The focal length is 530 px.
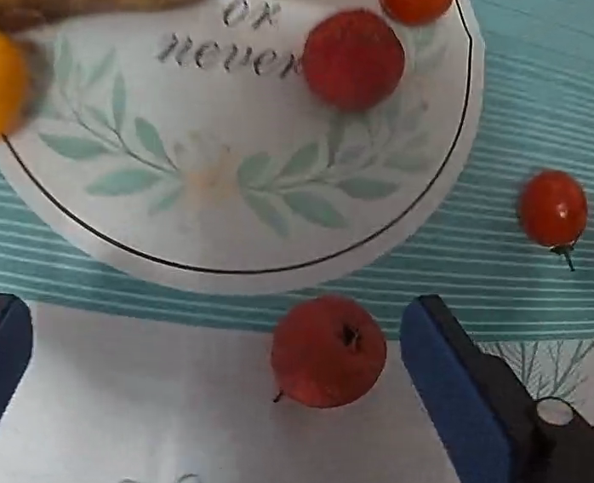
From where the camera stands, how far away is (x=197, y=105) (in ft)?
0.56

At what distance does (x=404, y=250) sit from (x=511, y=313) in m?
0.05

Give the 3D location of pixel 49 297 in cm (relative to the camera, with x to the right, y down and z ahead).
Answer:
(-7.6, 2.0, 15.1)

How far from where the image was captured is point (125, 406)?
0.15 m

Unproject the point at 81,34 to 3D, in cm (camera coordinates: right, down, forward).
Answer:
(-7.5, -7.2, 16.2)

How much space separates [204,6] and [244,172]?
64 mm

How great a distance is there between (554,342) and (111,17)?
0.21 m

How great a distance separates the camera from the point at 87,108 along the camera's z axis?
0.16 metres

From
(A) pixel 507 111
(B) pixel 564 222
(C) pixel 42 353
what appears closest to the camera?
(C) pixel 42 353

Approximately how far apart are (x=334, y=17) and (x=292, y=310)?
0.306ft

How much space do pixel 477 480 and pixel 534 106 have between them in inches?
6.73

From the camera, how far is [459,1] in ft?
0.66

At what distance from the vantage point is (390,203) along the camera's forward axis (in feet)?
0.60

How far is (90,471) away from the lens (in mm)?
147

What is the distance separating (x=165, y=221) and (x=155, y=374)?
0.05 m

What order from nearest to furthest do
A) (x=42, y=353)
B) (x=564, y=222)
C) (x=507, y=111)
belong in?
(x=42, y=353) → (x=564, y=222) → (x=507, y=111)

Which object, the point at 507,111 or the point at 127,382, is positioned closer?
the point at 127,382

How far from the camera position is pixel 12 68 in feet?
0.45

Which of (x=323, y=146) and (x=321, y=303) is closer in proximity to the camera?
(x=321, y=303)

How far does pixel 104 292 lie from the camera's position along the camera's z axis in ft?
0.51

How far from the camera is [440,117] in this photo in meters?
0.19

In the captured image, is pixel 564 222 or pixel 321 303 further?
pixel 564 222

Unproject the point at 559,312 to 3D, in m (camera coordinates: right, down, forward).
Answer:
(0.108, 0.032, 0.194)
